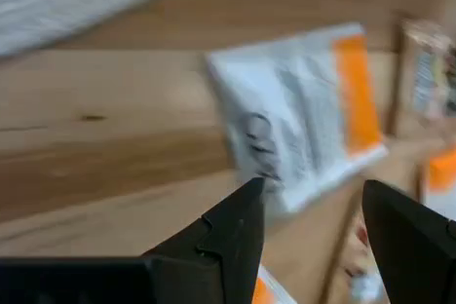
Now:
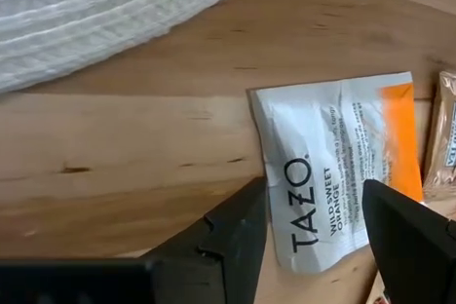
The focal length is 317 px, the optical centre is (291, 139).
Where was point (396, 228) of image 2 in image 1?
on the gripper
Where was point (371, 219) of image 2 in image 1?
on the gripper
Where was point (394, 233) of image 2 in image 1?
on the gripper
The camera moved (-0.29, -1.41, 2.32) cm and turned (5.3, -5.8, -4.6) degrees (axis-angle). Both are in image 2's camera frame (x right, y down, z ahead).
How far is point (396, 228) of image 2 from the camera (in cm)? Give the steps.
In image 1: it moves with the camera, so can't triangulate
Depth by eye ~ 8.1 cm
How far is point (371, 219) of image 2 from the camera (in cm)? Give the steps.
In image 1: it moves with the camera, so can't triangulate
Depth by eye ~ 9.7 cm
